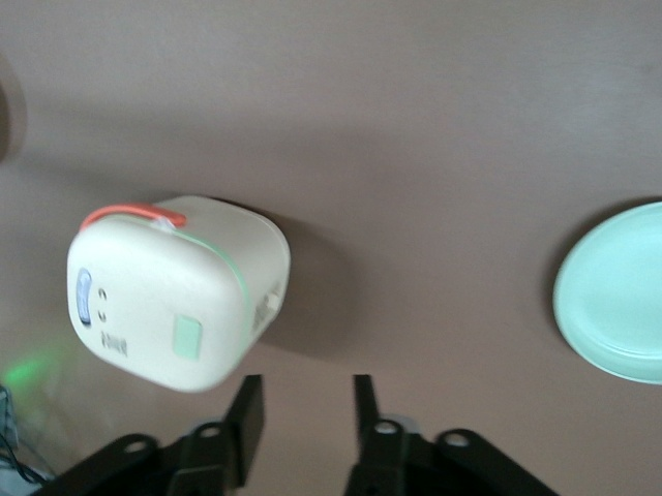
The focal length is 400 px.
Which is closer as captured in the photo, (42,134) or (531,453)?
(531,453)

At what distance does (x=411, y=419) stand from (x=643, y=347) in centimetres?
28.8

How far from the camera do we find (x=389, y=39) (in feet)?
1.37

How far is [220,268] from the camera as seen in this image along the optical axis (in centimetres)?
36.0

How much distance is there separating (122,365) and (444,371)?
14.77 inches

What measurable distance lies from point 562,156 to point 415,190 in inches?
6.00

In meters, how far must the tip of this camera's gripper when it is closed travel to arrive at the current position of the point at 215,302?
0.22

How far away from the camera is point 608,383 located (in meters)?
0.46

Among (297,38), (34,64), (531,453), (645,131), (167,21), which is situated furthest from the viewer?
(34,64)

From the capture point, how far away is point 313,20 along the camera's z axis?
1.420 ft

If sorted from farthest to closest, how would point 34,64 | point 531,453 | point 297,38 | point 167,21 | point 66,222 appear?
point 66,222, point 34,64, point 531,453, point 167,21, point 297,38

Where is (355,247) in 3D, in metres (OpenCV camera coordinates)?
(0.024, -0.002, 0.496)

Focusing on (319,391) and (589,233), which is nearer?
(589,233)

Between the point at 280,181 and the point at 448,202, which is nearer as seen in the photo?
the point at 448,202

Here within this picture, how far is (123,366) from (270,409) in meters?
0.27

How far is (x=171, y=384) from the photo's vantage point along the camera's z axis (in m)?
0.39

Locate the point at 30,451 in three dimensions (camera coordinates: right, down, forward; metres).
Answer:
(-0.642, 0.426, 0.832)

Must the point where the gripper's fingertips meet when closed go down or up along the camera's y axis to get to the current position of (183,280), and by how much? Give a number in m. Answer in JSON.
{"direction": "up", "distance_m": 0.025}

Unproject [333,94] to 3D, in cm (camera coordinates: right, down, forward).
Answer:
(-0.2, -17.5, 45.0)

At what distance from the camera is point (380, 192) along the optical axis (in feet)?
1.53

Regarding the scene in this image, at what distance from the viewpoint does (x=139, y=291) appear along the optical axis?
1.199ft

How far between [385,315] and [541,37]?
1.134 feet

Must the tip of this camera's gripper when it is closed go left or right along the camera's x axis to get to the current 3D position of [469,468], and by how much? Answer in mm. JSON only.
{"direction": "right", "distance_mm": 40}

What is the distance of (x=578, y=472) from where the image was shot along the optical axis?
19.73 inches

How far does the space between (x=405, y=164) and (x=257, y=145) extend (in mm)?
185

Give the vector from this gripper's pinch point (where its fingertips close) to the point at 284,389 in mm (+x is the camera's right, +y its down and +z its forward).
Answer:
(-65, 155, 436)

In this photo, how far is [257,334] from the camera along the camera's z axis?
448 millimetres
